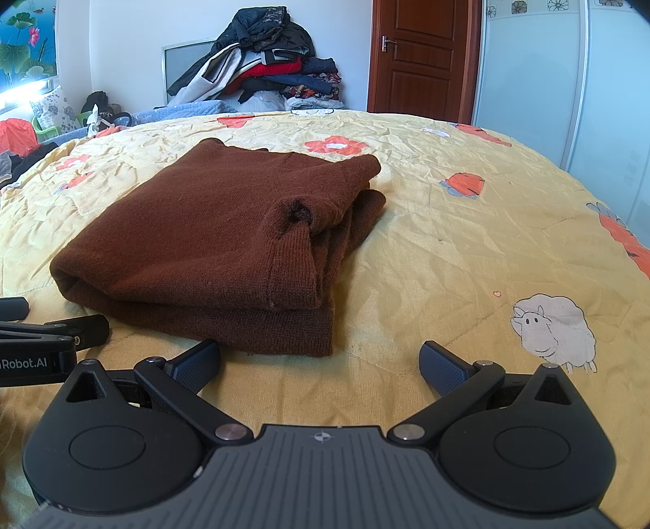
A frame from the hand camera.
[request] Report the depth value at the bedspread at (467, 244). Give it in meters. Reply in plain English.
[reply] The bedspread at (467, 244) has a depth from the camera of 0.219 meters.
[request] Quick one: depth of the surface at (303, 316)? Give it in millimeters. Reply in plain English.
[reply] Along the camera's viewing axis, the surface at (303, 316) is 131 millimeters out.
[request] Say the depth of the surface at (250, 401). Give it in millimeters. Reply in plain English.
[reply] The depth of the surface at (250, 401) is 120 millimeters.
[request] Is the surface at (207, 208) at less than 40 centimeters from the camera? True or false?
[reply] true
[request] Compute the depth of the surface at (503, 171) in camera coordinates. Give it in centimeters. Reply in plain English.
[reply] The depth of the surface at (503, 171) is 38.4 centimeters.
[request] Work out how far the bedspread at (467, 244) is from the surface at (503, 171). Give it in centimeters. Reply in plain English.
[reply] The direct distance between the bedspread at (467, 244) and the surface at (503, 171) works out to 26.6 centimeters.
